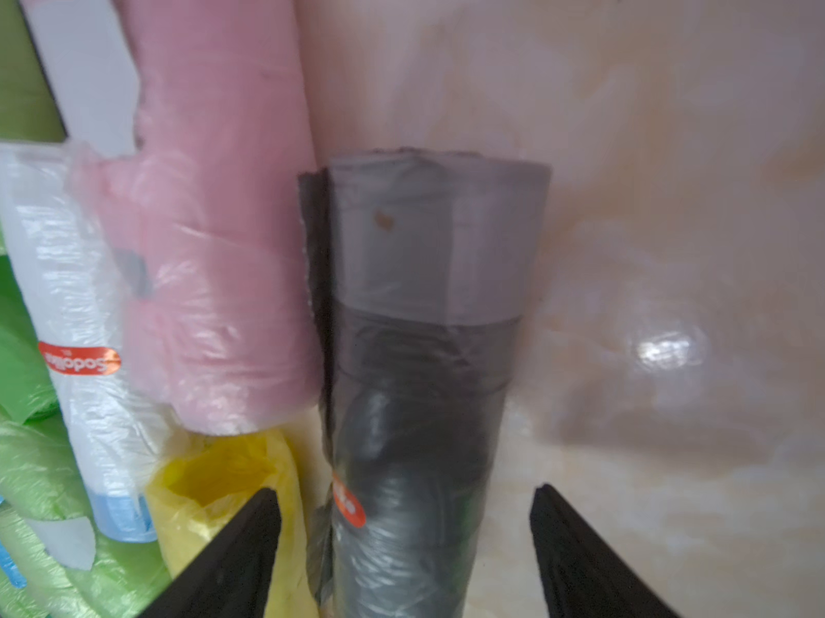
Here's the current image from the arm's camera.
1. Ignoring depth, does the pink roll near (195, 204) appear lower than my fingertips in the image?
No.
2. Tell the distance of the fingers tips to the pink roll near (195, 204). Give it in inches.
Something like 3.4 inches.
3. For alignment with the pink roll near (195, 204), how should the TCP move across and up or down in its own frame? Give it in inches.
The gripper should go 1.6 inches to the left and 2.9 inches up.
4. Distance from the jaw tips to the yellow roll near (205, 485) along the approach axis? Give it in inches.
That'd be 0.8 inches.
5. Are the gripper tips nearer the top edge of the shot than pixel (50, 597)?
Yes.
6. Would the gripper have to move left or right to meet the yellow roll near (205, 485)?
That's left.
